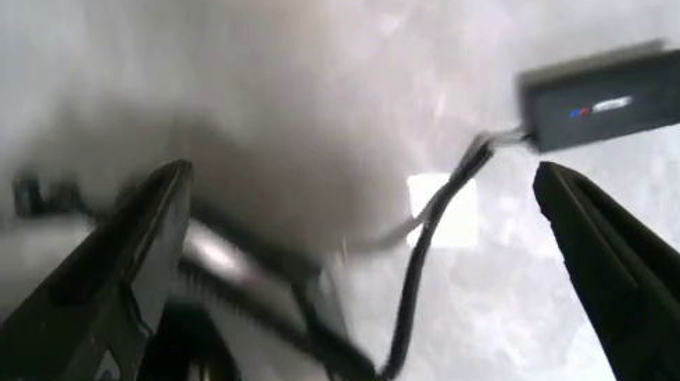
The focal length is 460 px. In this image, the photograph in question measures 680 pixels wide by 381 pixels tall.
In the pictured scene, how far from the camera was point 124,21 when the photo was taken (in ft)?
2.08

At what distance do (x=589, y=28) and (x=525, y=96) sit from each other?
0.388 feet

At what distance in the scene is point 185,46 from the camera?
0.64 meters

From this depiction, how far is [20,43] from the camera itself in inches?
25.56

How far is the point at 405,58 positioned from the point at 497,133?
0.16m

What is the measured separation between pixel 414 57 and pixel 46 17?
0.53 metres

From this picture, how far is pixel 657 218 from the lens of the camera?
2.115 feet

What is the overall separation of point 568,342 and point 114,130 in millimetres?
753

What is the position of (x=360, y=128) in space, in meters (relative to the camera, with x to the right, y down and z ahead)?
(0.028, -0.089, 0.648)

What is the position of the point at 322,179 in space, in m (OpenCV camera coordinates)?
(-0.026, -0.016, 0.667)

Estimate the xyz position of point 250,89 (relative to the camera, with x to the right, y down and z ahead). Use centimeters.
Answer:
(-12.9, -14.5, 64.6)

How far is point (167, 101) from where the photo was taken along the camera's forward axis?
655 millimetres

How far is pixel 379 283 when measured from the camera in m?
0.70

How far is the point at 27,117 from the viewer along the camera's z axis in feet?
2.20

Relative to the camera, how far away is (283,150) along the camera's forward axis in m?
0.66

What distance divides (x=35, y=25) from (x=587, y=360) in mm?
959

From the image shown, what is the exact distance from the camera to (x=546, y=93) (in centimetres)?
58.5

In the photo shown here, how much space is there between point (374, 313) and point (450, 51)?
404 mm
